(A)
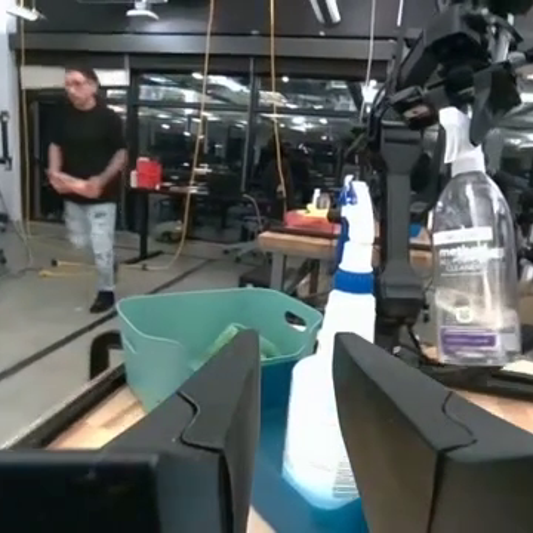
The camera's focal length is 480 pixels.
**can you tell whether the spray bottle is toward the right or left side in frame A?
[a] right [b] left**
[a]

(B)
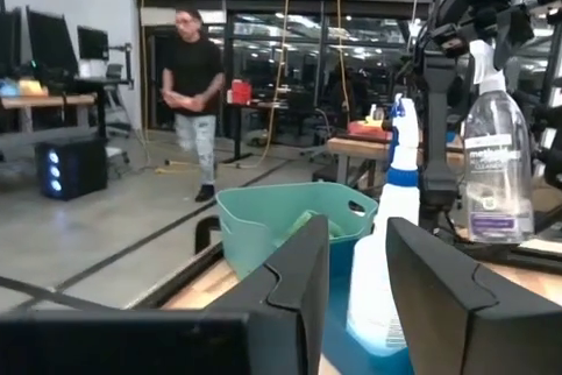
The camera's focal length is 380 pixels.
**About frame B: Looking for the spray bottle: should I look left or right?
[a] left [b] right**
[b]

